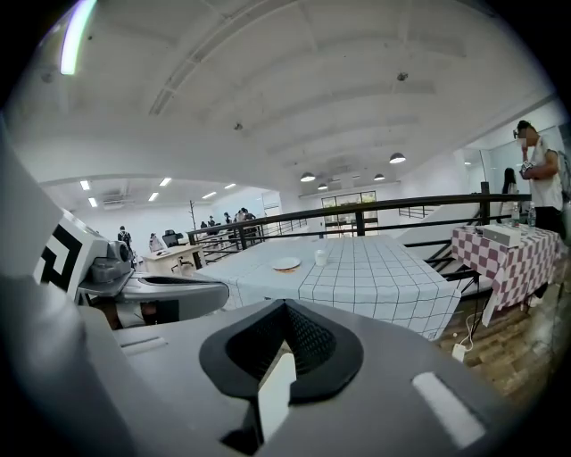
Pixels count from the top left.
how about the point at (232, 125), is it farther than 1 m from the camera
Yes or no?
yes
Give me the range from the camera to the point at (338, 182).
5.77 m
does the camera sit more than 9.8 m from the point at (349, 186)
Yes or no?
no
